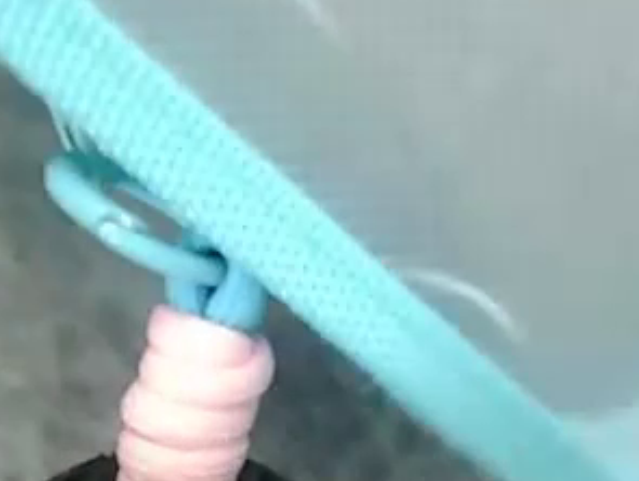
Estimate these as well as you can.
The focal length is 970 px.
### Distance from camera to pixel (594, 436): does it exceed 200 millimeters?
No

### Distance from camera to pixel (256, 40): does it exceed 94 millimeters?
Yes

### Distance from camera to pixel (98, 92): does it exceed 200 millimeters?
No

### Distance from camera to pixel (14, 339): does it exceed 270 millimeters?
No

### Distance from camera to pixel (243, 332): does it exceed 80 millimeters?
Yes

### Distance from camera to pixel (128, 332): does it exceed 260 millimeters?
No

